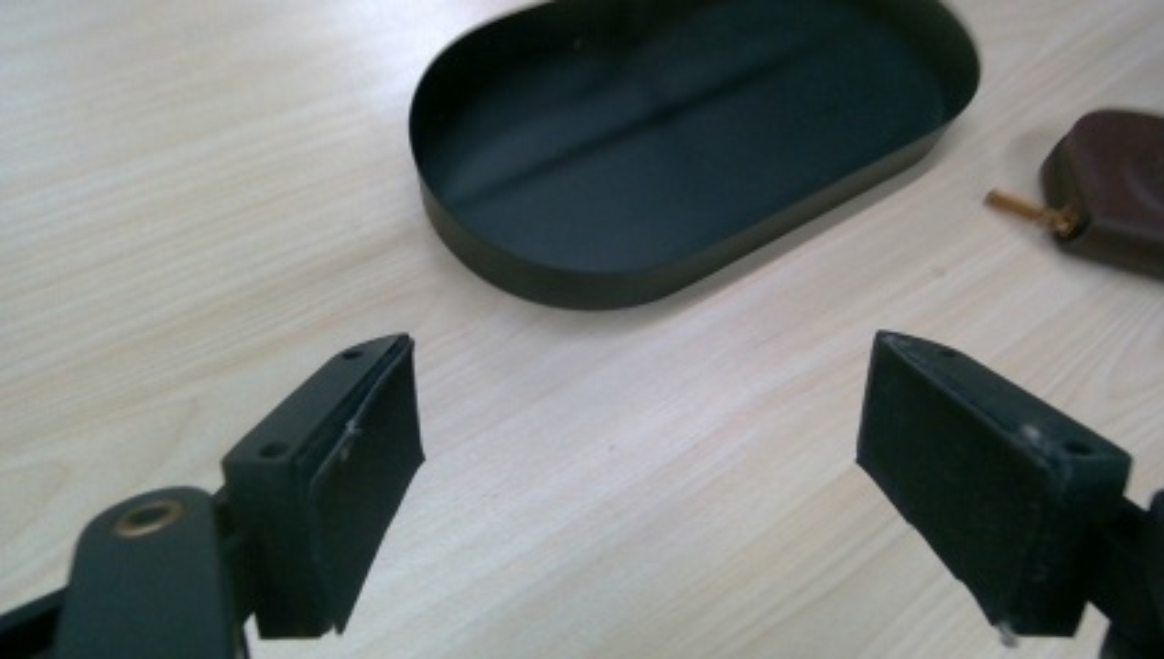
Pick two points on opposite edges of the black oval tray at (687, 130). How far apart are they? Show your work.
Physical size ≈ 23.8 cm
Edge pixels: (413, 155), (923, 155)
Size in the image = 923 - 413 = 510 px
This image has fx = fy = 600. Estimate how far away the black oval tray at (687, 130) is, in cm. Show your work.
Distance = focal length × physical size / size in the image = 600 × 23.8 / 510 = 28.0 cm
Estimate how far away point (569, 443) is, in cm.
21.7
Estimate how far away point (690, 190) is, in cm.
27.6
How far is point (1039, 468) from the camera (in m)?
0.064
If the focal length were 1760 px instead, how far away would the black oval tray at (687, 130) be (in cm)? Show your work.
Distance = focal length × physical size / size in the image = 1760 × 23.8 / 510 = 82.1 cm
